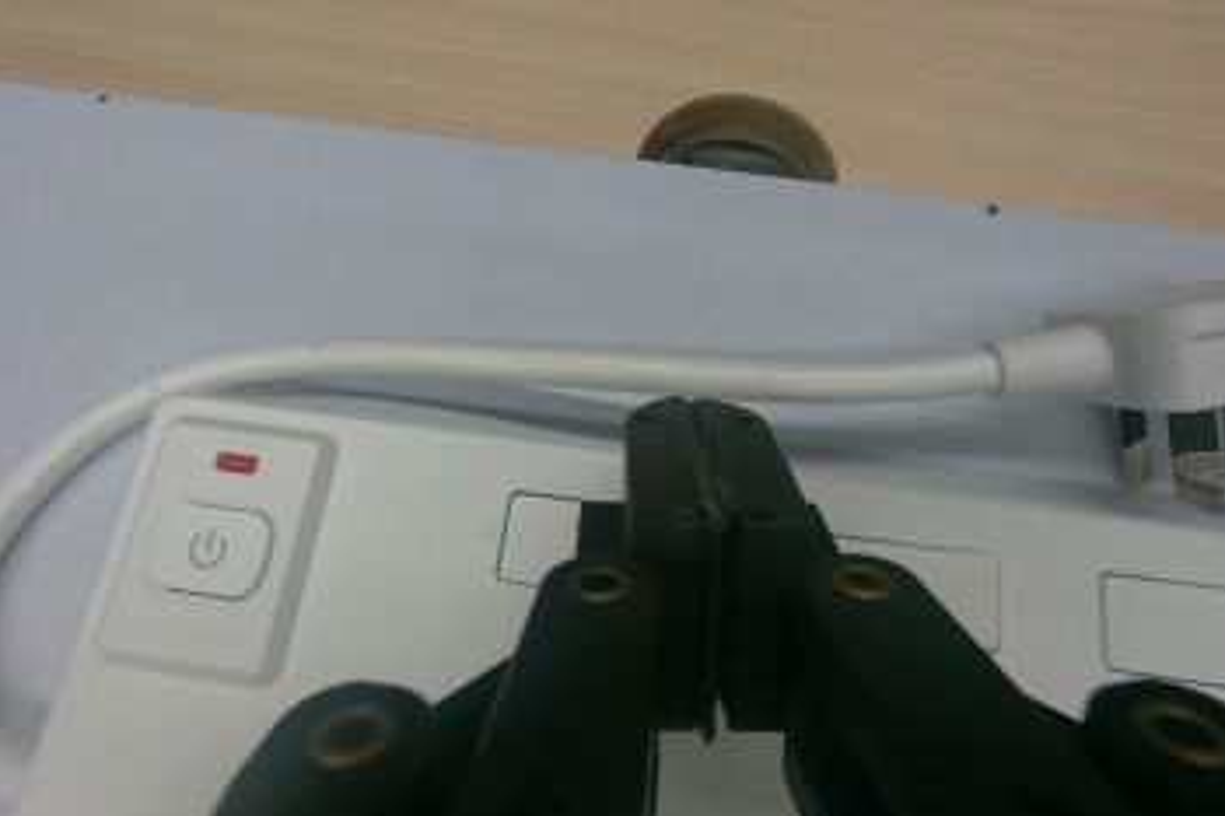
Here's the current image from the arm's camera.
(1) Would you say the power button is wider than 3 cm? Write 1 for yes and 0 for no.
Solution: 0
